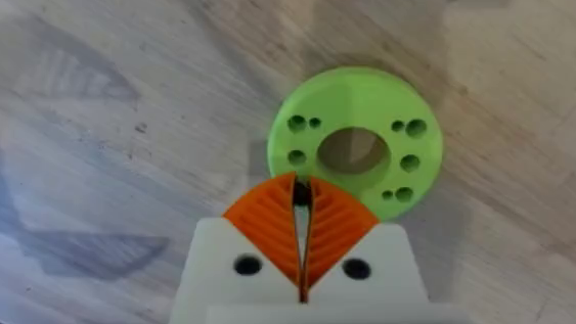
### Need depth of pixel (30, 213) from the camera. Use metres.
Approx. 0.26 m

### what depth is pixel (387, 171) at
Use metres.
Approx. 0.19 m

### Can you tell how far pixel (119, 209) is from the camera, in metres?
Approx. 0.25 m

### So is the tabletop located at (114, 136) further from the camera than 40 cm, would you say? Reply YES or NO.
NO

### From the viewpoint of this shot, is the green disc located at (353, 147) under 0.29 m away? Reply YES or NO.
YES

